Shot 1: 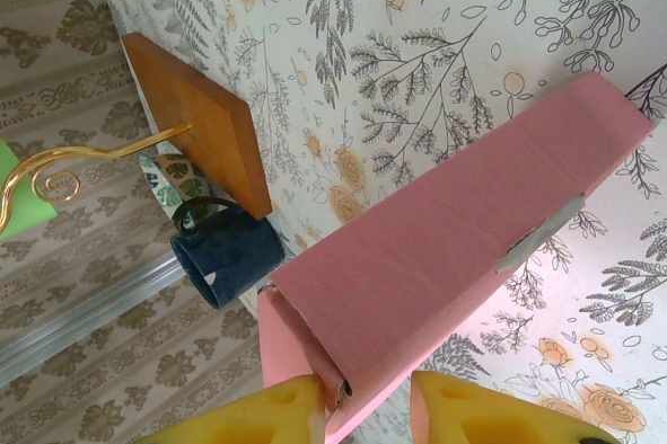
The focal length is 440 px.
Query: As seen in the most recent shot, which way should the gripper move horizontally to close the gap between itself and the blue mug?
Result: left
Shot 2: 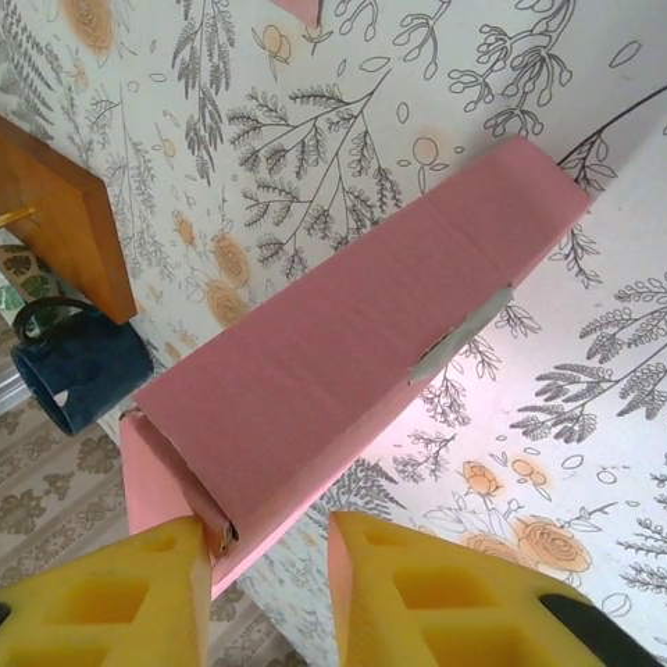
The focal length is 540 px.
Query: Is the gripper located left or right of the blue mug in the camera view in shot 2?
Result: right
